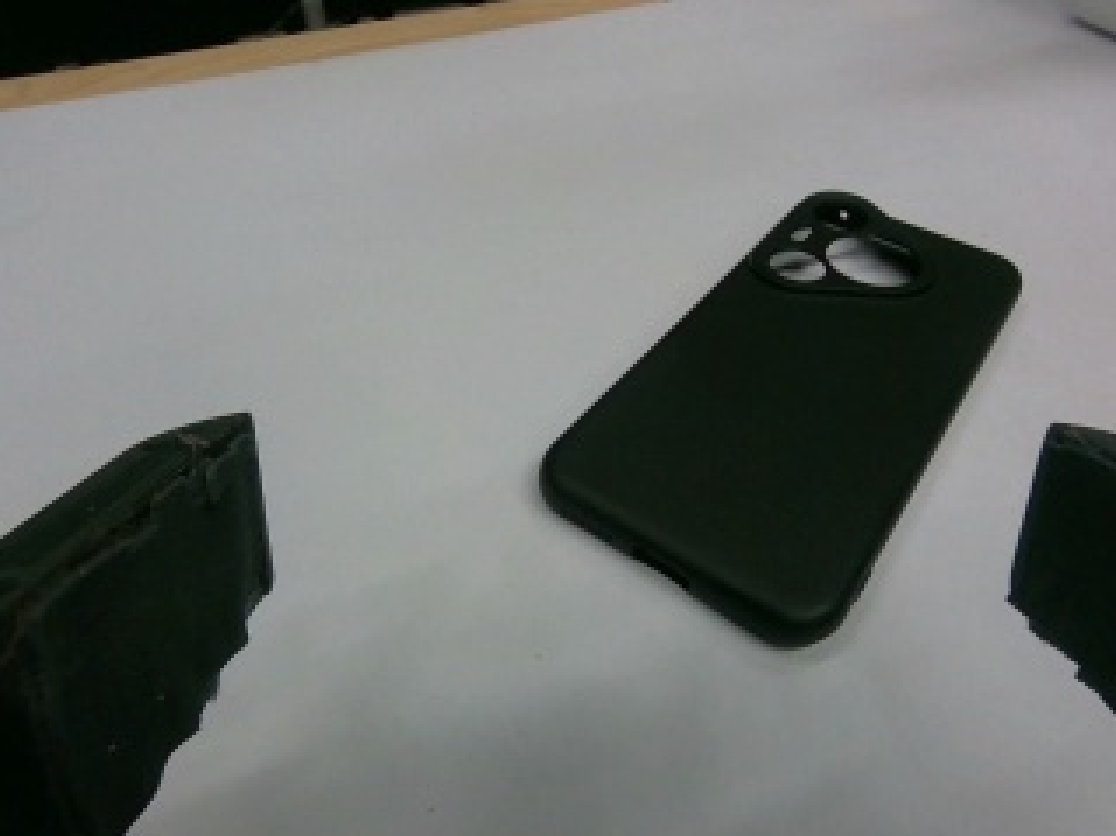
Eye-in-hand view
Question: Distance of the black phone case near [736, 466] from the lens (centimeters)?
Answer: Around 18.3 cm

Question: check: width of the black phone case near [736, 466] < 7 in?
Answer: Yes

